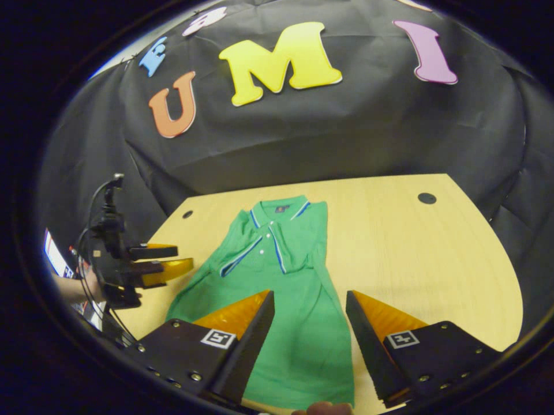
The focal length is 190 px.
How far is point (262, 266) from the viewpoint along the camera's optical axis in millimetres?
375

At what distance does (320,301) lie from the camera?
0.876ft

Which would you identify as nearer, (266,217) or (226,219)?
(266,217)

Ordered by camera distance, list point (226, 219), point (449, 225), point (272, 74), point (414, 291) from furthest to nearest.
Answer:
point (226, 219) → point (272, 74) → point (449, 225) → point (414, 291)

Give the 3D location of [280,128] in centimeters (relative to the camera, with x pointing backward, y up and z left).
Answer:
(-52.8, 27.5, -0.3)

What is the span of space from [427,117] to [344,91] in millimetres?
262

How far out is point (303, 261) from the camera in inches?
13.56

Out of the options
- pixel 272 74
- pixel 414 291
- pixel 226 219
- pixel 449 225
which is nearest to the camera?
pixel 414 291

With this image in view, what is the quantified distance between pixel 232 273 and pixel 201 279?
0.09 meters

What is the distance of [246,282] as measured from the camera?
1.154 ft

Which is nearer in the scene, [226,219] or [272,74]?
[272,74]

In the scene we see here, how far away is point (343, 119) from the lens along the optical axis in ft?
1.47

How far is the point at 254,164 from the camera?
64.5 centimetres

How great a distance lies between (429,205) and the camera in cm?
35.9

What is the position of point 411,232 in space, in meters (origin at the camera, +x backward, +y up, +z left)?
(-0.319, -0.061, -0.285)

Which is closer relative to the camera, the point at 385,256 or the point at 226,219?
the point at 385,256

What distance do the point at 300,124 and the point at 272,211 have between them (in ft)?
1.01

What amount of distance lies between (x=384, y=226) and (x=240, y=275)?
1.131 feet

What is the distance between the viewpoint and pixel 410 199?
1.325 ft

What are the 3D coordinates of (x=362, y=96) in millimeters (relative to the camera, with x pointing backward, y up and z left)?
(-382, 351, -215)

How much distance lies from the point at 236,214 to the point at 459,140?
799 millimetres

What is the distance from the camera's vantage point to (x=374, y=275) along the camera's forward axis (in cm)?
27.5

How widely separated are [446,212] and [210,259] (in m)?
0.61
